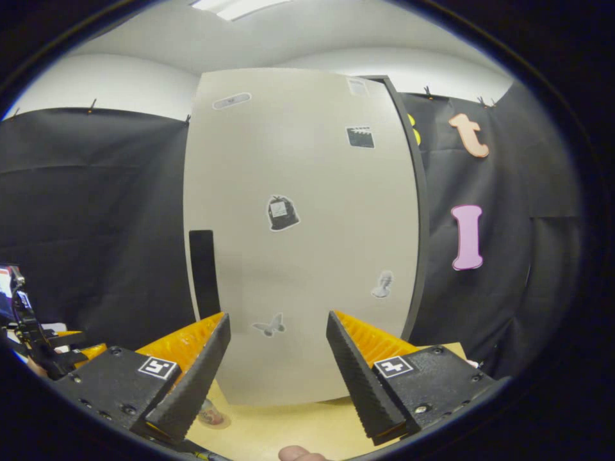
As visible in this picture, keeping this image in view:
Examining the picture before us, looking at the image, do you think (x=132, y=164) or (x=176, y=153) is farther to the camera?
(x=176, y=153)

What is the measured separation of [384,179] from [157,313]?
102.0 centimetres

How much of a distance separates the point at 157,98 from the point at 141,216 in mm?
806

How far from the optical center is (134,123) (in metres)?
0.588

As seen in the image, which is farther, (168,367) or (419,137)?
(419,137)

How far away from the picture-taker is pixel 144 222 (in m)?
0.681

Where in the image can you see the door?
(305, 257)

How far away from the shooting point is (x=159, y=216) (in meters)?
0.732

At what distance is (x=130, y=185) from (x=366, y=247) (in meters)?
0.972

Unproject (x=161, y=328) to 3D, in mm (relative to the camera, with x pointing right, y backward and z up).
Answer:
(-666, -668, -532)

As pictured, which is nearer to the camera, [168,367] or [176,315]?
[168,367]

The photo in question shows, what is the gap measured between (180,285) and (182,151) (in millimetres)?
757

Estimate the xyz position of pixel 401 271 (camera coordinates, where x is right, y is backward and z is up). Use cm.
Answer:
(13.4, -25.9, -6.2)

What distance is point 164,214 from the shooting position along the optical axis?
29.62 inches

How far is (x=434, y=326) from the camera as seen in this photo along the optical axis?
61.0 cm

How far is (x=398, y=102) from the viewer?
0.841 feet

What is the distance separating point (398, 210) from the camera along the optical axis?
10.02 inches

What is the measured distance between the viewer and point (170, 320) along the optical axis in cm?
71.0

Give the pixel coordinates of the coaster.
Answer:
[213, 415]
